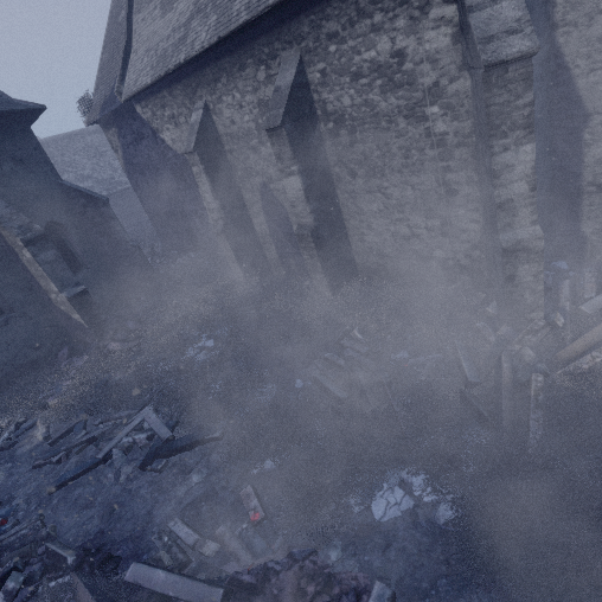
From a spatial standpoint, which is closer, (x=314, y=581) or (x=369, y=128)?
(x=314, y=581)

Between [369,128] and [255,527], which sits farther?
[369,128]

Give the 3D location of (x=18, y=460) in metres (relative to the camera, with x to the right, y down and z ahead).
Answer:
(-6.28, 3.59, 8.99)

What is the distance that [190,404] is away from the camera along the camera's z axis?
8.44 m

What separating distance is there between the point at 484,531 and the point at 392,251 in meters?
6.70

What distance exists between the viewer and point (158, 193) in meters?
19.1

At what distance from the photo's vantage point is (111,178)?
38.7 m

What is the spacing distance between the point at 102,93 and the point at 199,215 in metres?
7.88

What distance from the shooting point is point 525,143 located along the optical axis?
5.28 m

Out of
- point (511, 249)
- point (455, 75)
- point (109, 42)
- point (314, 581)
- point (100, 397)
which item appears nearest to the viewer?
point (314, 581)

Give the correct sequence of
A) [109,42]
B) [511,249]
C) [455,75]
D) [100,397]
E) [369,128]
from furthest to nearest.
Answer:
[109,42] → [100,397] → [369,128] → [455,75] → [511,249]

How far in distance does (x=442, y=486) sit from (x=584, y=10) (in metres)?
8.53

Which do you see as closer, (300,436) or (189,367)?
(300,436)

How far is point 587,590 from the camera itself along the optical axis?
3.41m

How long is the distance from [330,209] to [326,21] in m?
3.86

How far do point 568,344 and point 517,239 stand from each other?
214cm

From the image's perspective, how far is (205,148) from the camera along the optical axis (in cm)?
1190

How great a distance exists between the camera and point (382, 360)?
7.12 metres

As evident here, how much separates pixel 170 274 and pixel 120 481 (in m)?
10.9

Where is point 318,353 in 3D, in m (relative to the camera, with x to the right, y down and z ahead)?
(0.44, 1.25, 8.88)

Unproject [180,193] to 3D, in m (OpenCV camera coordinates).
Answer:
(-4.83, -4.36, 16.03)

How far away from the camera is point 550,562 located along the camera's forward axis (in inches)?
147

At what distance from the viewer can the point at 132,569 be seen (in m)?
5.08
